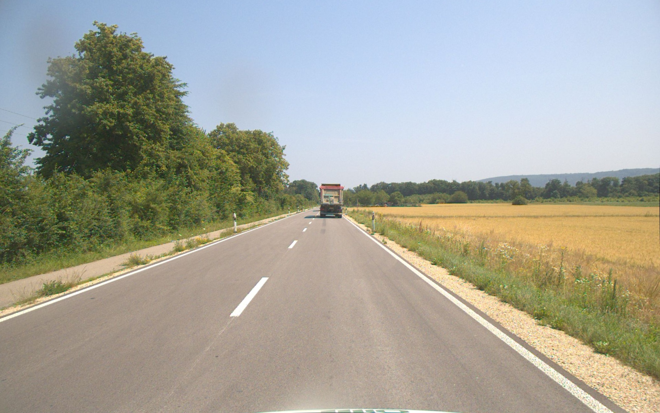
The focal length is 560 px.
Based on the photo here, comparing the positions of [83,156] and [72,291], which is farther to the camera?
[83,156]

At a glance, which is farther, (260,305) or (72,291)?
(72,291)

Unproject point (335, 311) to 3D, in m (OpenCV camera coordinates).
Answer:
(0.01, 1.52, 8.16)

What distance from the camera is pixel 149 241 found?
27686 millimetres

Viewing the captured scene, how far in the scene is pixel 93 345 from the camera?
635cm

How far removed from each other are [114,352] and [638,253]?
15.6 meters

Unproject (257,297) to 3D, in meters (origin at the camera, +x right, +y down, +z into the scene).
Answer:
(-1.29, 1.49, 9.20)

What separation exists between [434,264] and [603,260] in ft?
14.7

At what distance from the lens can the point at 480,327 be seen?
7094 millimetres

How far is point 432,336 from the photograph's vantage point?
6590 mm

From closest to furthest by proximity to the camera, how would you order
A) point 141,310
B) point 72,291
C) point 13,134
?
point 141,310, point 72,291, point 13,134

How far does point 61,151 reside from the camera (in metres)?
33.1

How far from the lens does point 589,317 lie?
785 cm

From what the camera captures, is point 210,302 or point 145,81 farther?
point 145,81

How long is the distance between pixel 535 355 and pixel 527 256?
9423mm

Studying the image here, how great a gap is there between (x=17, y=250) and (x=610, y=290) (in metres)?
16.4

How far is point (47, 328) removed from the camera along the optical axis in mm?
7266

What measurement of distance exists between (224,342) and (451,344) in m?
2.59

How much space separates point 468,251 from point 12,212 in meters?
14.1

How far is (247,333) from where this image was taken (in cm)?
658

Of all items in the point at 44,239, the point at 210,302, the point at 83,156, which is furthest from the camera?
the point at 83,156

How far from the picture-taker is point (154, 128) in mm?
36275

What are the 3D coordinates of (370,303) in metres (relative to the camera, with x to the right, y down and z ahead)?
(0.56, 1.51, 8.80)
